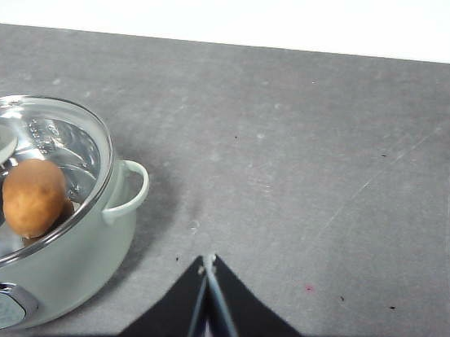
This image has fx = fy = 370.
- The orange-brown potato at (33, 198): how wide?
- around 3 inches
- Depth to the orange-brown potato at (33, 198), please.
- around 15 inches
